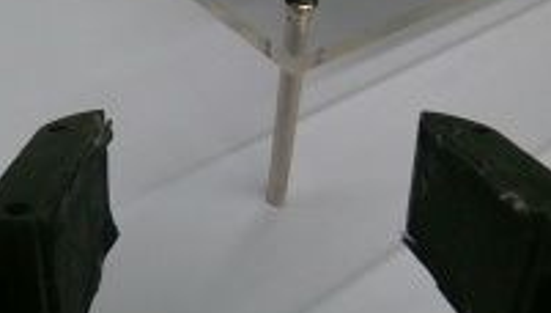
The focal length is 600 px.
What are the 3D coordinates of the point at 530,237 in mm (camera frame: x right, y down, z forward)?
(31, 10, 77)

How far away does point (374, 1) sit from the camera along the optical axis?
152mm

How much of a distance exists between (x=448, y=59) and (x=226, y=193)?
118mm

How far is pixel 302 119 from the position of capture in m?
0.21

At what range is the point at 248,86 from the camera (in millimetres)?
213

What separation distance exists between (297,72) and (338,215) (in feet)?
0.21

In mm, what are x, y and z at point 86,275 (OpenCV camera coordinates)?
(-28, 17, 85)

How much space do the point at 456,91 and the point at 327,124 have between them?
0.195ft

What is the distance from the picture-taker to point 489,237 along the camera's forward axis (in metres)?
0.08

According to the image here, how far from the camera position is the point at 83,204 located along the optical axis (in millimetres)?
83

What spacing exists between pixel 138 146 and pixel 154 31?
0.06 m

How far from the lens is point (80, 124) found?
0.304ft

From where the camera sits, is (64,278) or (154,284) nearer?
(64,278)

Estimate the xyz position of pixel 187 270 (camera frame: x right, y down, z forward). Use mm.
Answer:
(-25, 32, 164)

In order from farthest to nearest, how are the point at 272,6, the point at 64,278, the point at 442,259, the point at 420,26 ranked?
the point at 420,26 > the point at 272,6 > the point at 442,259 > the point at 64,278

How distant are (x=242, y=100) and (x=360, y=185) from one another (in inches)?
1.97

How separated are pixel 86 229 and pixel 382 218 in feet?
0.40

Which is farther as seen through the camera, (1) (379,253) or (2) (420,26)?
(2) (420,26)

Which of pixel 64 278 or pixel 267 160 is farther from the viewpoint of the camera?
pixel 267 160

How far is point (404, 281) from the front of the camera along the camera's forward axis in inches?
7.03

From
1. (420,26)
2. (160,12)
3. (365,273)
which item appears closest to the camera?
(365,273)

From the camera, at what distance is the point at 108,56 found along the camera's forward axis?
0.21 metres

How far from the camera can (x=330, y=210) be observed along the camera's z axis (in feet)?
0.62
